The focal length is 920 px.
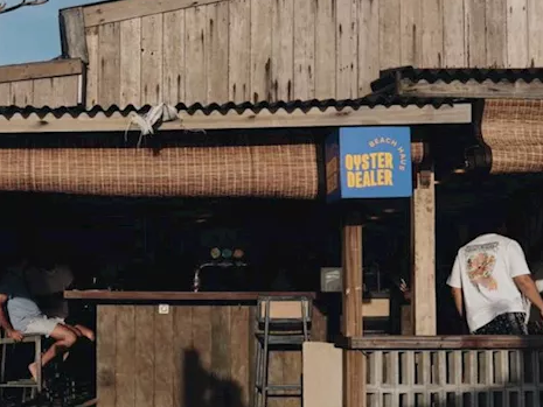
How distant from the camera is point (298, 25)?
830 cm

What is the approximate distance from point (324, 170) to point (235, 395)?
3279 mm

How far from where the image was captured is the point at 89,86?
26.6ft

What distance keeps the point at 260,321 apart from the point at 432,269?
2.82 metres

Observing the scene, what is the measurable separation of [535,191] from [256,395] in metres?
3.39

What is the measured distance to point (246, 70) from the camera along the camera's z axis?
26.9ft

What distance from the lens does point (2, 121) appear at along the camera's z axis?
6.08 metres

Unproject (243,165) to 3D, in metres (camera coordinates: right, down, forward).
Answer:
(-0.21, -0.27, 6.47)

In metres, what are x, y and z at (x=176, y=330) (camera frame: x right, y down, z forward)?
(-0.94, 1.25, 8.96)

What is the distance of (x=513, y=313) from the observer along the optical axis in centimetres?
678

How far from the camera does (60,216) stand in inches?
395

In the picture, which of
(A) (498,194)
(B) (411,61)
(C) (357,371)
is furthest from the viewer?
(A) (498,194)

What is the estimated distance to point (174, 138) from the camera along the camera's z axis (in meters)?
6.55

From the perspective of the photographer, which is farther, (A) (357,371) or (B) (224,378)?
(B) (224,378)

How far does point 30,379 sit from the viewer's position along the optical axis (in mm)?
8471

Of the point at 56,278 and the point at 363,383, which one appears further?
the point at 56,278

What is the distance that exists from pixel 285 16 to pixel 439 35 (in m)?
1.36

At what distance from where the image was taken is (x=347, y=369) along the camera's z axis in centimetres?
627

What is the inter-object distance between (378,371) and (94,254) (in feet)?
16.9

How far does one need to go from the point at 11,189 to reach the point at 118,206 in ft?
11.1

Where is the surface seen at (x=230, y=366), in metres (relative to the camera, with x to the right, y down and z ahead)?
(-0.41, 1.61, 9.01)

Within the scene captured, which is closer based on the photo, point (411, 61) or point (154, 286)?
point (411, 61)

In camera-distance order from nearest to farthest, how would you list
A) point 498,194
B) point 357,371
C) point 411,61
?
1. point 357,371
2. point 411,61
3. point 498,194
